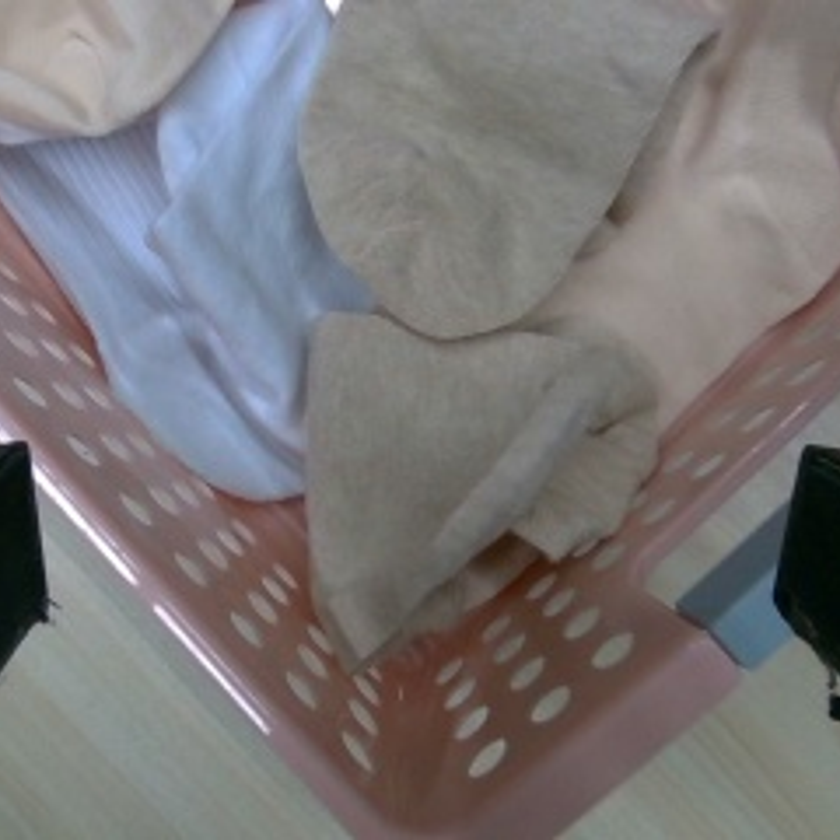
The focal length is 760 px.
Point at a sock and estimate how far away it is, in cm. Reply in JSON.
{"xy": [484, 106], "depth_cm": 18.7}
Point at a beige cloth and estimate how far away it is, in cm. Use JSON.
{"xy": [57, 64], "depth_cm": 19.1}
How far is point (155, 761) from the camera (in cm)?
21.2
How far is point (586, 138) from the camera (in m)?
0.178
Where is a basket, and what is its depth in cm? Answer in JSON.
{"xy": [474, 743], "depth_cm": 14.4}
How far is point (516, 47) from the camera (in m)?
0.180
